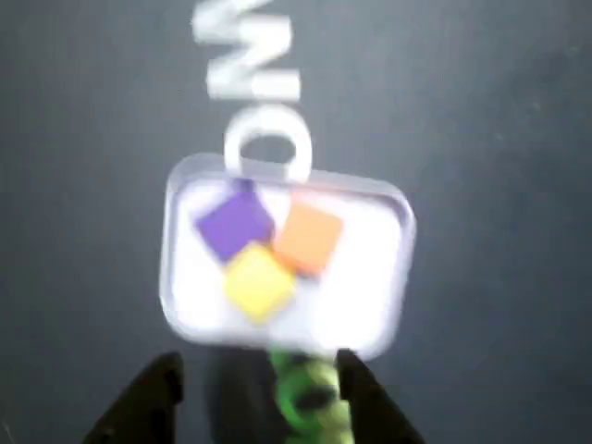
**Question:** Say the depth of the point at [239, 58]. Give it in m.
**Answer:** From the viewpoint of this photo, the point at [239, 58] is 0.160 m away.

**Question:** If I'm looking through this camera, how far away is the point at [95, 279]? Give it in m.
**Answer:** The point at [95, 279] lies at roughly 0.176 m from the camera.

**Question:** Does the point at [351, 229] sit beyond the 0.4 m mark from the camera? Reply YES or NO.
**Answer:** NO.

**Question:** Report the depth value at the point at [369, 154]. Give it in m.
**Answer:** Measured from the camera, the point at [369, 154] is 0.165 m away.

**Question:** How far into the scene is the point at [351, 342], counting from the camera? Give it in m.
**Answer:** From the viewpoint of this photo, the point at [351, 342] is 0.188 m away.

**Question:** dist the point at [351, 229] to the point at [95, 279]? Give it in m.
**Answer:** The distance from the point at [351, 229] to the point at [95, 279] is 0.141 m.

